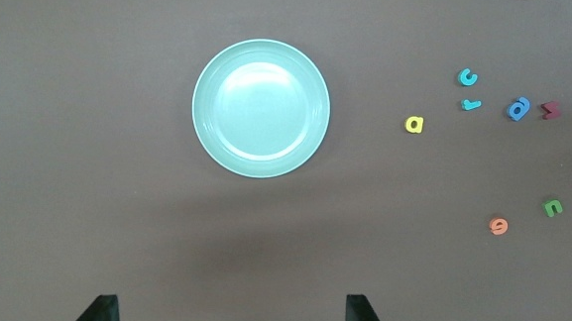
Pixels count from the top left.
**Work out how much the end effector should move sideways and vertically to point at the green plate at 260,94. Give it in millimeters. A rough figure will do. Digits only. Count left and up as positive.**
[-13, 120]

**After a 230 mm push forward along its pointing axis, is the end effector still shy of the green plate at 260,94?**
Yes.

